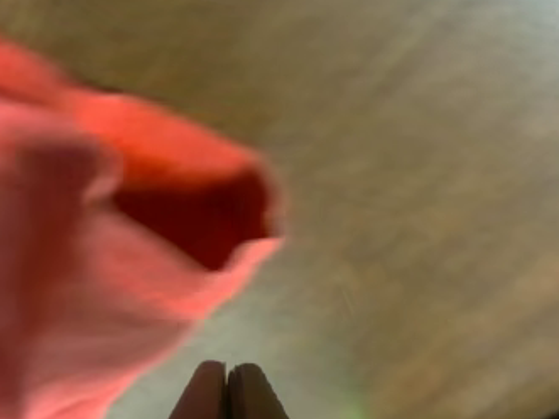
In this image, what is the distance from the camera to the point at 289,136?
0.316ft

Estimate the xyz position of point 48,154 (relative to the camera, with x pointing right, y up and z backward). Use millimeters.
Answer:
(-37, 9, -83)

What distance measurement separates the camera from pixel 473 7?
0.087 m

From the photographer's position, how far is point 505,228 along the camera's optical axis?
12.9cm

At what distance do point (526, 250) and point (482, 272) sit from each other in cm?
1.1

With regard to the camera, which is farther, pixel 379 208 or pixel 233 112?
pixel 379 208

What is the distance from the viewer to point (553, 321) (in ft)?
0.539

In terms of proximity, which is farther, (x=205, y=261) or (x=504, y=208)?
(x=504, y=208)

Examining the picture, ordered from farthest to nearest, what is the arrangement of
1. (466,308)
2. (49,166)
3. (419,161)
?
(466,308)
(419,161)
(49,166)

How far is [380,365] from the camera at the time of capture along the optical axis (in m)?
0.163

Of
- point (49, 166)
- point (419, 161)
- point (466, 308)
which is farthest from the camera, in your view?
point (466, 308)

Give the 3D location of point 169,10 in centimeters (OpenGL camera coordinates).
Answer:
(-1.6, 2.8, -7.6)

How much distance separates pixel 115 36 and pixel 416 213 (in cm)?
7.2

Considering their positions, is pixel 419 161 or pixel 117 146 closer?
pixel 117 146

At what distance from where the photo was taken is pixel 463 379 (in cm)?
17.9

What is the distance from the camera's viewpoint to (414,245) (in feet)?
0.414

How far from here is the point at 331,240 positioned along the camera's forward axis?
11.9cm

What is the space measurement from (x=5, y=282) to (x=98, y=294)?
1.7cm

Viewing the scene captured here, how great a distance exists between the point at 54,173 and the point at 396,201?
67 mm

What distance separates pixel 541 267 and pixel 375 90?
77mm

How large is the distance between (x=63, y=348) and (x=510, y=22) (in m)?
0.098

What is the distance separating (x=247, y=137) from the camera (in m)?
0.095

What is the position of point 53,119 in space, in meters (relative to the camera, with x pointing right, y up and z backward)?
(-0.035, 0.014, -0.081)
